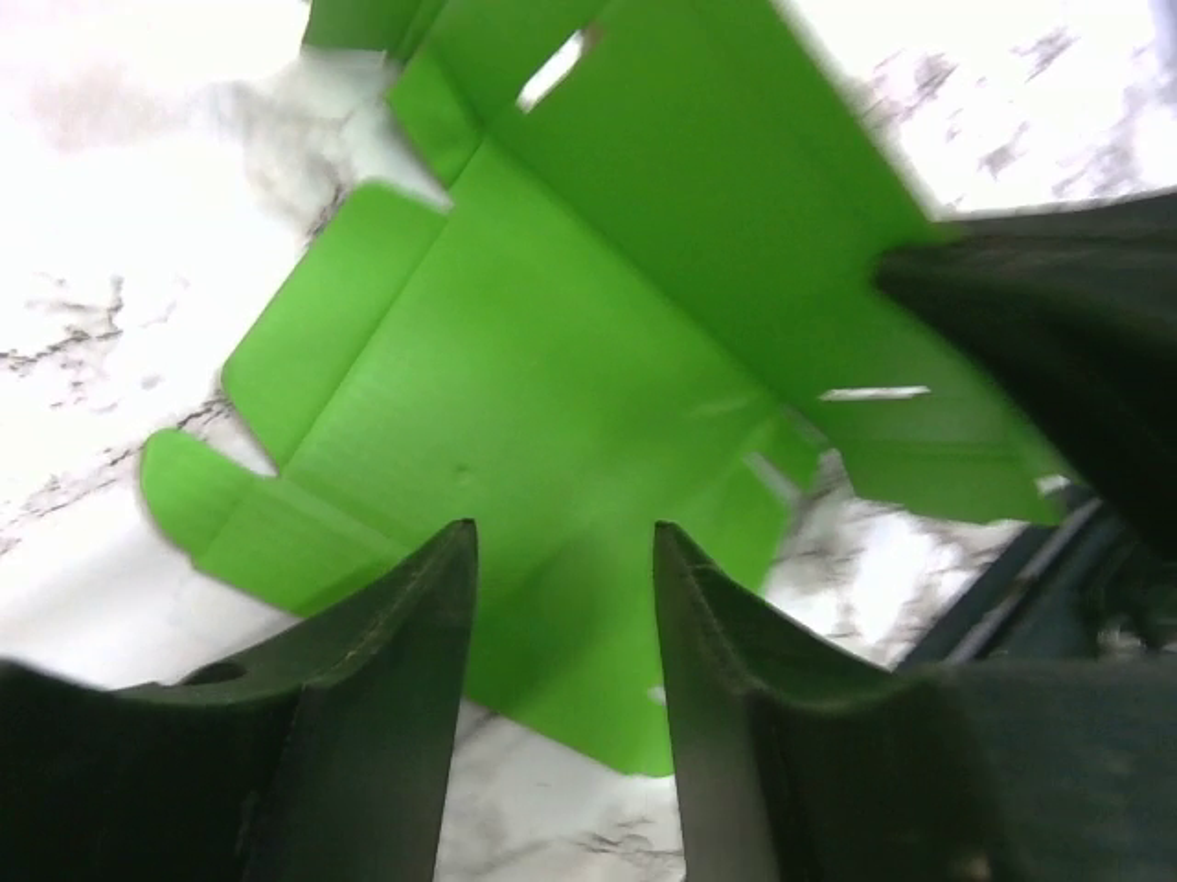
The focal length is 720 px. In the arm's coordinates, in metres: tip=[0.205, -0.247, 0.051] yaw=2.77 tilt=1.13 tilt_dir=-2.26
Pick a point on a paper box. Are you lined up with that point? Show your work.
Paper box: pixel (589, 350)
Going straight down, the gripper lands at: (485, 544)
Gap right in the picture ≈ 0.028 m
Gap up in the picture ≈ 0.054 m
Picture right, in the arm's axes = (cos(yaw), sin(yaw)) = (cos(2.77), sin(2.77)) = (-0.932, 0.363)
Picture up, in the arm's axes = (-sin(yaw), cos(yaw)) = (-0.363, -0.932)
Move = gap right × picture right + gap up × picture up = 0.028 × (-0.932, 0.363) + 0.054 × (-0.363, -0.932) = (-0.046, -0.040) m
Goal = tip + move = (0.205, -0.247) + (-0.046, -0.040) = (0.159, -0.287) m
Distance to move = √((-0.046)² + (-0.040)²) = 0.061 m
Lined up (within 0.02 m)? 0.061 ≥ 0.02, so no
